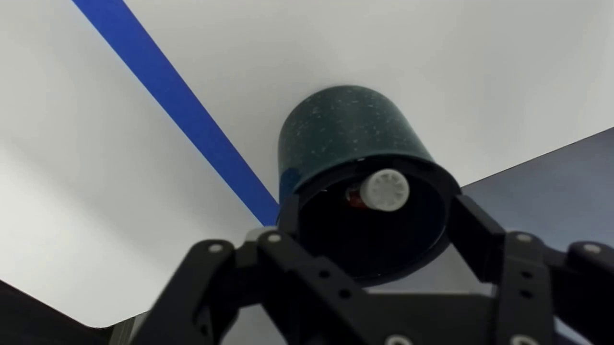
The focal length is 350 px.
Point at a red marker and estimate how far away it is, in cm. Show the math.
Pixel: (386, 190)
Edge pixels: (370, 175), (387, 211)
Apparent size = sqrt((387 - 370)**2 + (211 - 175)**2) = 40 px
Physical size ~ 1.7 cm
Depth = focal length * physical size / apparent size = 350 * 1.7 / 40 = 14.9 cm
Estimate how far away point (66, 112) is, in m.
0.225
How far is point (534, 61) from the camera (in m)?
0.232
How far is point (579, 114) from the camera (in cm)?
26.2
